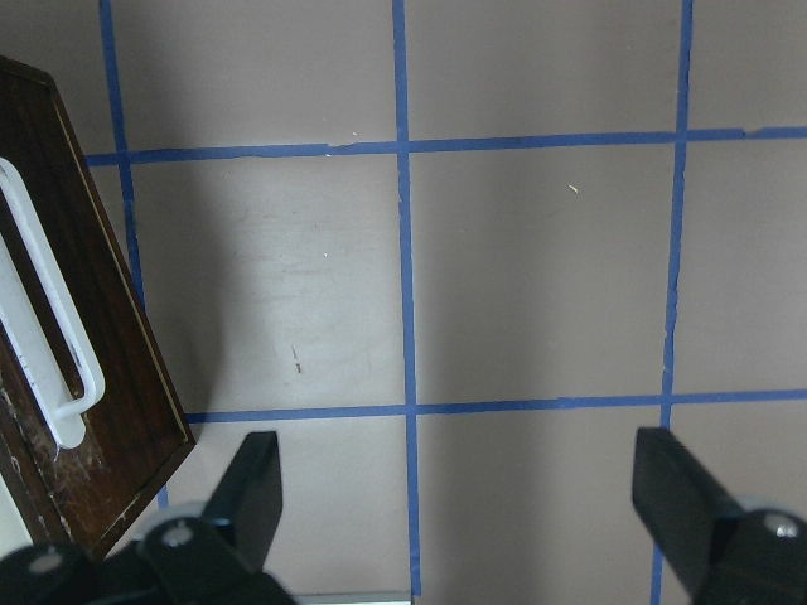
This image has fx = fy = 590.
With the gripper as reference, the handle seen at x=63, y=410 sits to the left.
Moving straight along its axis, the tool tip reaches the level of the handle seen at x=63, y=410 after 182 mm.
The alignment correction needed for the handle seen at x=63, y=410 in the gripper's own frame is 228 mm left and 68 mm down.
